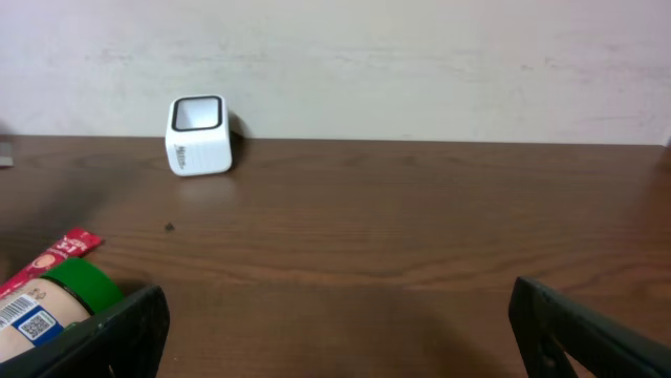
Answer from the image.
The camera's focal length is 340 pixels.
[request] If the camera fired its flash, would the white barcode scanner catch more of that light than the green cap at [82, 278]? Format: JSON
[reply] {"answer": "no"}
[request] Reading the image line by line, starting at the top like a page of text, which of the white barcode scanner or the green cap at [82, 278] comes later? Format: JSON
[reply] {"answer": "the green cap"}
[request] Suppose another picture is butted against this photo's right edge. Is the white barcode scanner nearer that shared border than the opposite edge? Format: JSON
[reply] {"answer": "no"}
[request] Someone says the white barcode scanner is farther from the camera than the green cap at [82, 278]. Are they right? Format: JSON
[reply] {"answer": "yes"}
